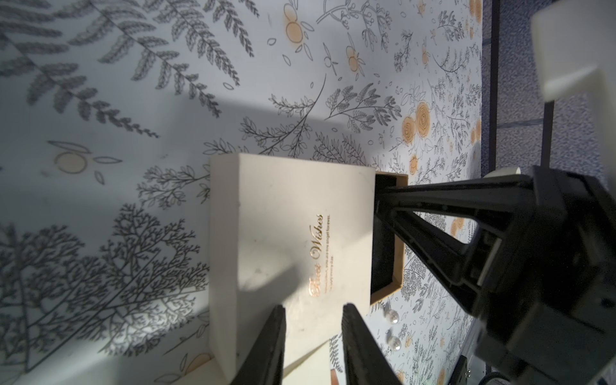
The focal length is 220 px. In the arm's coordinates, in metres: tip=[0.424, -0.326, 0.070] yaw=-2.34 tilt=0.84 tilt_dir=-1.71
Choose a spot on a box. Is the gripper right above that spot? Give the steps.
Box: at (292, 210)
Where the gripper would land: (296, 305)
Error right in the image ~ -0.004 m
Error up in the image ~ 0.041 m
Image right, in the arm's axes = (cos(yaw), sin(yaw)) = (cos(-2.34), sin(-2.34)) = (-0.696, -0.718)
Image up, in the arm's axes = (-sin(yaw), cos(yaw)) = (0.718, -0.696)
Move = error right * image right + error up * image up = -0.004 * (-0.696, -0.718) + 0.041 * (0.718, -0.696) = (0.032, -0.026) m
Goal = tip + move = (0.424, -0.326) + (0.032, -0.026) = (0.456, -0.352) m
Distance to move = sqrt(0.032**2 + (-0.026)**2) = 0.041 m
Lined up (within 0.02 m)? 0.041 >= 0.02, so no
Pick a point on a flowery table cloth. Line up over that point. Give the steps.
Flowery table cloth: at (140, 87)
Where the gripper would land: (296, 305)
Error right in the image ~ -0.055 m
Error up in the image ~ 0.090 m
Image right, in the arm's axes = (cos(yaw), sin(yaw)) = (cos(-2.34), sin(-2.34)) = (-0.696, -0.718)
Image up, in the arm's axes = (-sin(yaw), cos(yaw)) = (0.718, -0.696)
Move = error right * image right + error up * image up = -0.055 * (-0.696, -0.718) + 0.090 * (0.718, -0.696) = (0.103, -0.023) m
Goal = tip + move = (0.424, -0.326) + (0.103, -0.023) = (0.527, -0.349) m
Distance to move = sqrt(0.103**2 + (-0.023)**2) = 0.106 m
Lined up before moving (within 0.02 m)? 0.106 >= 0.02, so no
